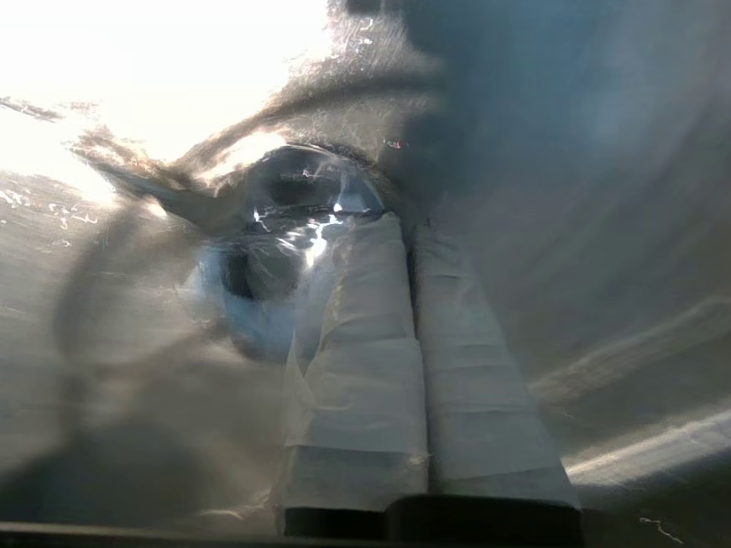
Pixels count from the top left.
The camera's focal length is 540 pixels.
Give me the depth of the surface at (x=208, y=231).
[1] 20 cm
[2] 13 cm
[2]

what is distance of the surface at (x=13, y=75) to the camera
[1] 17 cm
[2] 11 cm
[2]

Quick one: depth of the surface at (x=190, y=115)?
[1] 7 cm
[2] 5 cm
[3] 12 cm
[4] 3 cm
[3]

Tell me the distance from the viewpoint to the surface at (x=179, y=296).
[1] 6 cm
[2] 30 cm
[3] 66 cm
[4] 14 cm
[4]

